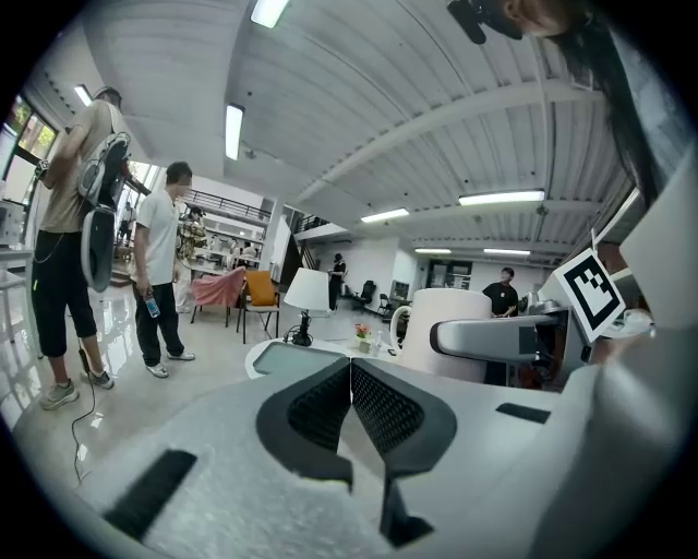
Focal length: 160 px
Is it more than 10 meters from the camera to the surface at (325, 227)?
No

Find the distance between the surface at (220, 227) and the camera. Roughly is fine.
About 3.0 meters

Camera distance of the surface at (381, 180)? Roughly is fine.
About 2.7 meters

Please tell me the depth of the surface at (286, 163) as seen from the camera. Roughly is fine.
About 2.3 meters

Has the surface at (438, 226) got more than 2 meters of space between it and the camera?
Yes

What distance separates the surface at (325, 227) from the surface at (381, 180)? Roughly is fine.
About 3.3 meters

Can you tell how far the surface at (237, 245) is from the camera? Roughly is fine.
About 3.1 meters

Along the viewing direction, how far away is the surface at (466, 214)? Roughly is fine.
About 2.9 meters

